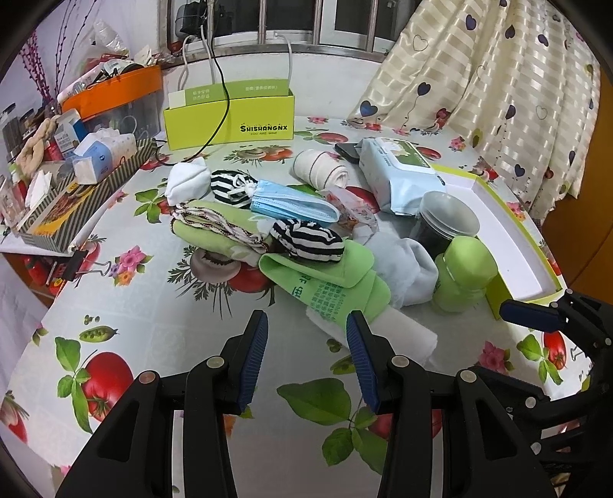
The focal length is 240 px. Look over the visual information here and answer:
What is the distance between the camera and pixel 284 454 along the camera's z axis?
0.114m

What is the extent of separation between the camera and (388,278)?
178mm

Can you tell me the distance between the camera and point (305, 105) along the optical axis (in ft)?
1.786

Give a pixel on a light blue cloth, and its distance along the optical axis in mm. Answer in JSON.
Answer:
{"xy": [406, 268], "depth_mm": 177}

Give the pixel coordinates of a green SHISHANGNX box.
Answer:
(230, 118)

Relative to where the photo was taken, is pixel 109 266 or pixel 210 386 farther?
pixel 109 266

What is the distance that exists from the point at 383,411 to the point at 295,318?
126 millimetres

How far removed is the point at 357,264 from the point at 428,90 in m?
0.585

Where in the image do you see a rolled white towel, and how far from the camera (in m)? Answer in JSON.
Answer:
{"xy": [406, 337], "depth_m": 0.147}

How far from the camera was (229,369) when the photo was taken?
0.246ft

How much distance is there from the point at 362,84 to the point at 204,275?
1.991ft

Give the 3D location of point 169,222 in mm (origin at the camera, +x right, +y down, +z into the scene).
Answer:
(-167, -43, 256)

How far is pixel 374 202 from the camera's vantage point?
0.304 metres

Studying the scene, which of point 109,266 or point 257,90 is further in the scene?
point 257,90

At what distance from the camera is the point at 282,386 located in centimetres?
14.8

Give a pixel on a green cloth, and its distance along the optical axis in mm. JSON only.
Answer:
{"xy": [337, 283], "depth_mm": 170}

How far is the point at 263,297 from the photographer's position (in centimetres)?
19.7

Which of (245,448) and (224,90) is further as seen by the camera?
(224,90)

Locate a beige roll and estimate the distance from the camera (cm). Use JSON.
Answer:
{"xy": [320, 168], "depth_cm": 28.2}

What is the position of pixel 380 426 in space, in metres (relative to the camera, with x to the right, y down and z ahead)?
(0.053, 0.119, 0.128)

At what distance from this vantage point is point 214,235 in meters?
0.206

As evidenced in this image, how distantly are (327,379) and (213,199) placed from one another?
25.6 cm

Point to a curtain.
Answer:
[498,76]
